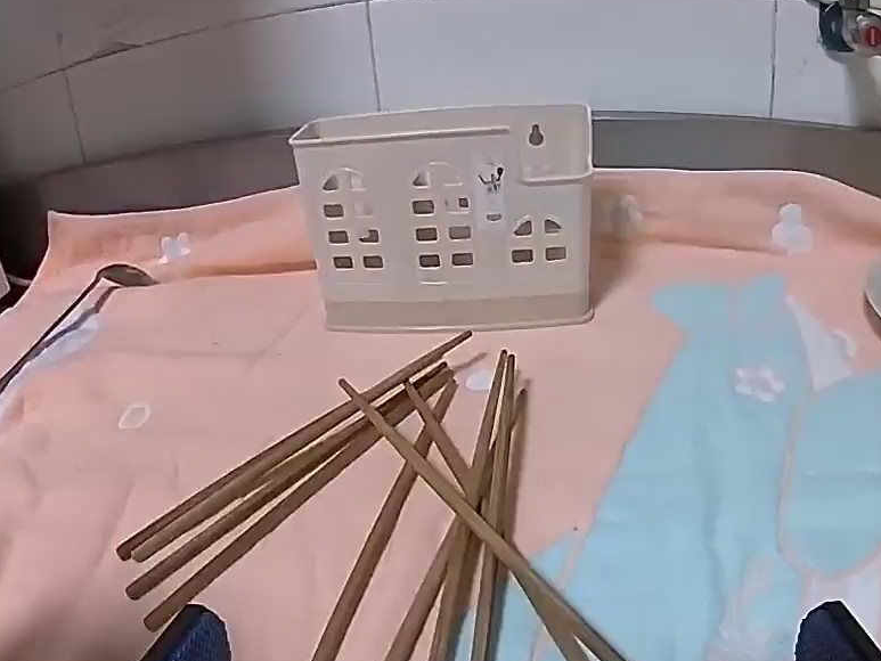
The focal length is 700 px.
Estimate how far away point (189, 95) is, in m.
0.55
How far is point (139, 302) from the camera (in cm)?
53.7
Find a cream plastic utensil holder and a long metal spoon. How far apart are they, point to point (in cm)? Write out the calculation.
Cream plastic utensil holder: at (455, 217), depth ~ 43.6 cm
Long metal spoon: at (120, 274), depth ~ 54.8 cm
Gap across the image ~ 31.0 cm
Depth gap = 54.8 - 43.6 = 11.2 cm
Total distance = sqrt(gap across the image**2 + depth gap**2) = sqrt(31.0**2 + 11.2**2) = 33.0 cm
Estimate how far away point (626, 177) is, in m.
0.53
